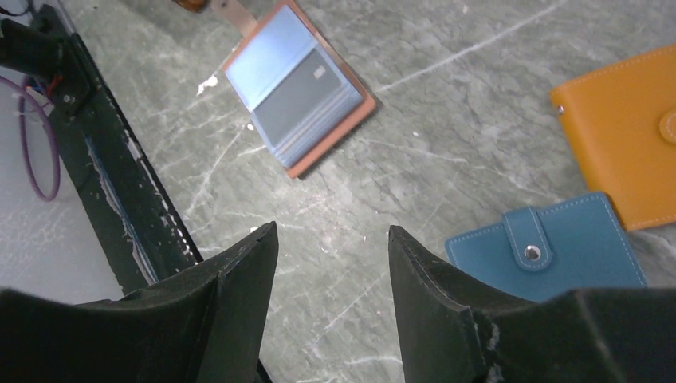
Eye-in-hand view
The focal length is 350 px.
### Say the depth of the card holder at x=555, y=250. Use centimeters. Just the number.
22

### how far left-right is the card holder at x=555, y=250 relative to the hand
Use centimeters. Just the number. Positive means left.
-14

